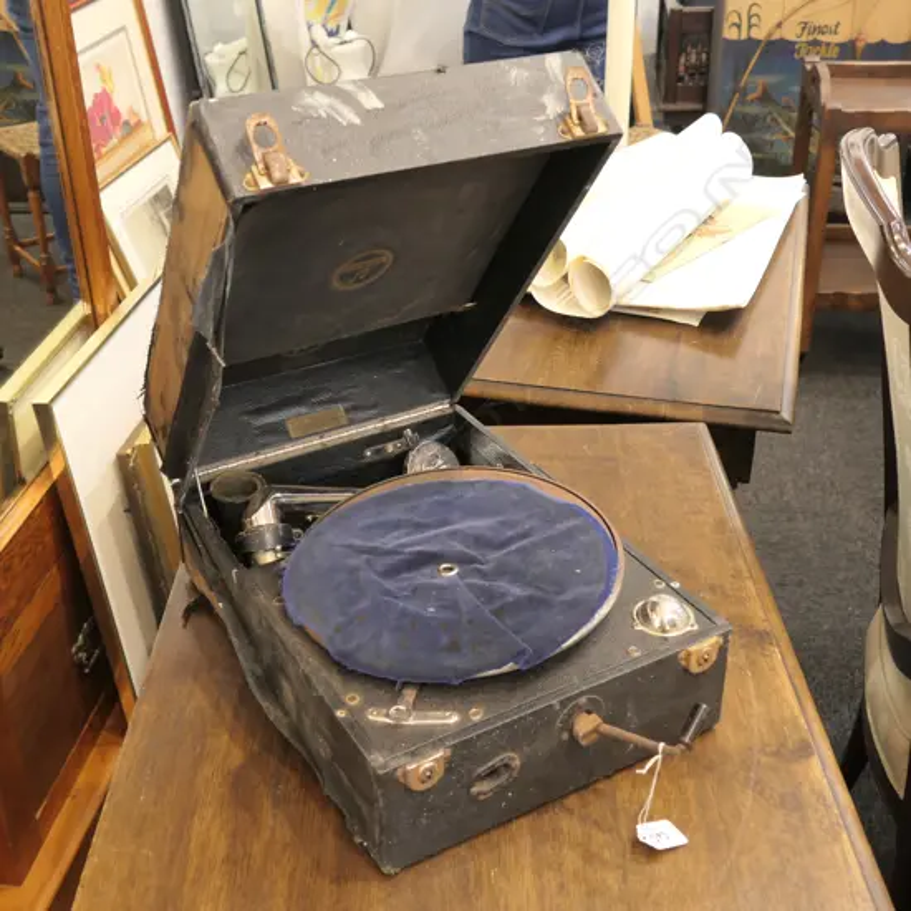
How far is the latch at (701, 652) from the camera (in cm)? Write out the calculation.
Edge pixels: (678, 660), (724, 642)
True size ≈ 3.5 cm
Size in the image = √((724 − 678)² + (660 − 642)²) = 49 px
Focal length ≈ 1370 px
Distance from the camera = focal length × true size / size in the image = 1370 × 3.5 / 49 = 97.9 cm
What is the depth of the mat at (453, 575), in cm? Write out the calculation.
Edge pixels: (281, 600), (623, 553)
True size ≈ 25.7 cm
Size in the image = √((623 − 281)² + (600 − 553)²) = 345 px
Distance from the camera = focal length × true size / size in the image = 1370 × 25.7 / 345 = 102.1 cm
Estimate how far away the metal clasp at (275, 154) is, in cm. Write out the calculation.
Edge pixels: (264, 113), (264, 190)
True size ≈ 4.7 cm
Size in the image = 190 − 113 = 77 px
Distance from the camera = focal length × true size / size in the image = 1370 × 4.7 / 77 = 83.6 cm
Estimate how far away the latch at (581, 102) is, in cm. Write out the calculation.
Edge pixels: (582, 66), (582, 138)
True size ≈ 4.9 cm
Size in the image = 138 − 66 = 72 px
Distance from the camera = focal length × true size / size in the image = 1370 × 4.9 / 72 = 93.2 cm
